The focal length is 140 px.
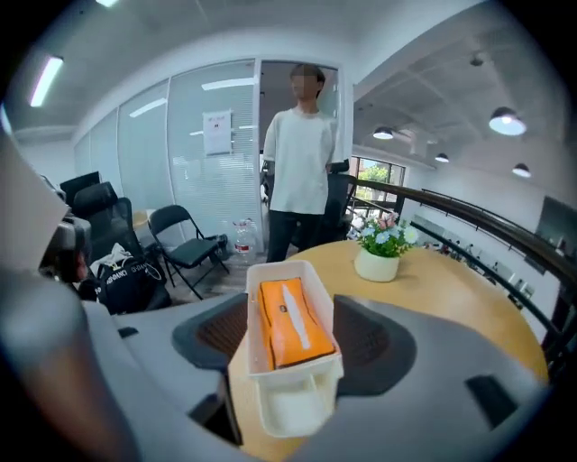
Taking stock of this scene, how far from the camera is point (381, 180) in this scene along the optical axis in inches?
153.81

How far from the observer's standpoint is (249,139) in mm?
1134

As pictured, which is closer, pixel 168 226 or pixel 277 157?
pixel 277 157

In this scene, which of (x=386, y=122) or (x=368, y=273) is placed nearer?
(x=368, y=273)

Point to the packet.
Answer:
(290, 321)

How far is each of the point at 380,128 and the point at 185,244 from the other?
3.87 m

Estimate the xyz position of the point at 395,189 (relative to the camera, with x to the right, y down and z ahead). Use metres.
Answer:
(0.743, -0.268, 0.785)

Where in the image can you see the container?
[292, 402]

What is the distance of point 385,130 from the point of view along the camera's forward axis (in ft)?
6.93

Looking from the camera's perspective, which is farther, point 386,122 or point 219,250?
point 386,122

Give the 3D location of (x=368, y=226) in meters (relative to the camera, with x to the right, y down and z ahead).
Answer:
(0.188, -0.004, 0.294)

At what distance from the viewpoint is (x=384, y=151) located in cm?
324.1

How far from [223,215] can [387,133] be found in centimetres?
340.5

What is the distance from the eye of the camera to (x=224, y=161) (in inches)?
46.88

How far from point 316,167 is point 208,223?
52.53 inches

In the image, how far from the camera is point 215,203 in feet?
4.44

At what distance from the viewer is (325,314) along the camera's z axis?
0.17 metres

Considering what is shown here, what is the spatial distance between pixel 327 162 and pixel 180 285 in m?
1.68

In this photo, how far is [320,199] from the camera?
2.448 feet
